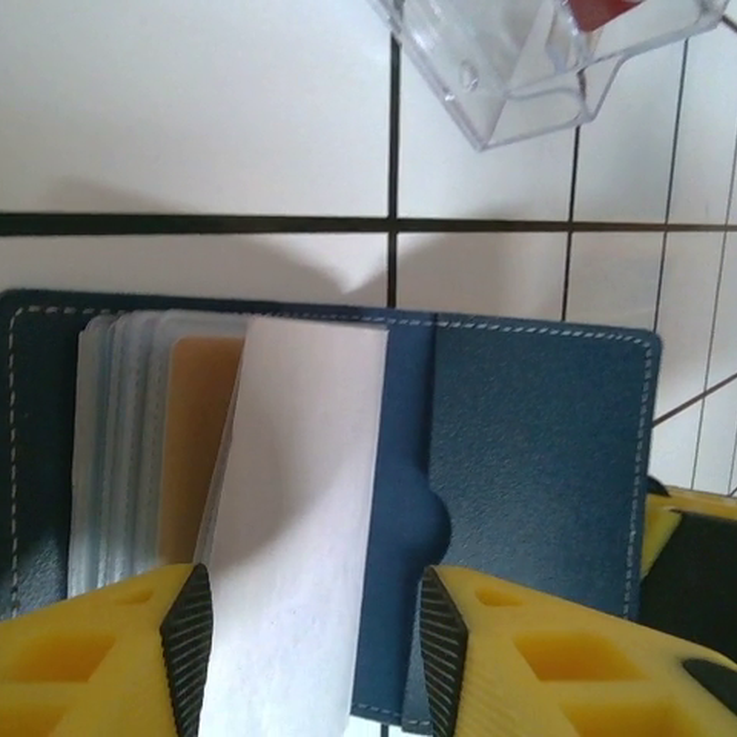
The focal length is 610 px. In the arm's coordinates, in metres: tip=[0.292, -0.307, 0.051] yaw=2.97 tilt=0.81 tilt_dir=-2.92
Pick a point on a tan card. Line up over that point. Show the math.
Tan card: pixel (195, 446)
Where the gripper would land: (257, 561)
Offset right in the image ≈ -0.008 m
Offset up in the image ≈ 0.021 m
Image right, in the arm's axes = (cos(yaw), sin(yaw)) = (cos(2.97), sin(2.97)) = (-0.985, 0.171)
Image up, in the arm's axes = (-sin(yaw), cos(yaw)) = (-0.171, -0.985)
Move = offset right × image right + offset up × image up = -0.008 × (-0.985, 0.171) + 0.021 × (-0.171, -0.985) = (0.004, -0.022) m
Target = tip + move = (0.292, -0.307) + (0.004, -0.022) = (0.296, -0.329) m
Length of the move = √(0.004² + (-0.022)²) = 0.022 m
Lined up to begin with (within 0.02 m)? 0.022 ≥ 0.02, so no
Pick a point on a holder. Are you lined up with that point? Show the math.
Holder: pixel (525, 461)
Where the gripper would land: (257, 561)
Offset right in the image ≈ 0.069 m
Offset up in the image ≈ 0.005 m
Image right, in the arm's axes = (cos(yaw), sin(yaw)) = (cos(2.97), sin(2.97)) = (-0.985, 0.171)
Image up, in the arm's axes = (-sin(yaw), cos(yaw)) = (-0.171, -0.985)
Move = offset right × image right + offset up × image up = 0.069 × (-0.985, 0.171) + 0.005 × (-0.171, -0.985) = (-0.069, 0.007) m
Target = tip + move = (0.292, -0.307) + (-0.069, 0.007) = (0.223, -0.300) m
Length of the move = √((-0.069)² + 0.007²) = 0.069 m
Lined up (within 0.02 m)? 0.069 ≥ 0.02, so no
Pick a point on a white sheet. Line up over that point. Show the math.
White sheet: pixel (303, 461)
Where the gripper would land: (257, 561)
Offset right in the image ≈ 0.012 m
Offset up in the image ≈ 0.015 m
Image right, in the arm's axes = (cos(yaw), sin(yaw)) = (cos(2.97), sin(2.97)) = (-0.985, 0.171)
Image up, in the arm's axes = (-sin(yaw), cos(yaw)) = (-0.171, -0.985)
Move = offset right × image right + offset up × image up = 0.012 × (-0.985, 0.171) + 0.015 × (-0.171, -0.985) = (-0.014, -0.013) m
Target = tip + move = (0.292, -0.307) + (-0.014, -0.013) = (0.278, -0.320) m
Length of the move = √((-0.014)² + (-0.013)²) = 0.019 m
Lined up to begin with (within 0.02 m)? 0.019 < 0.02, so yes
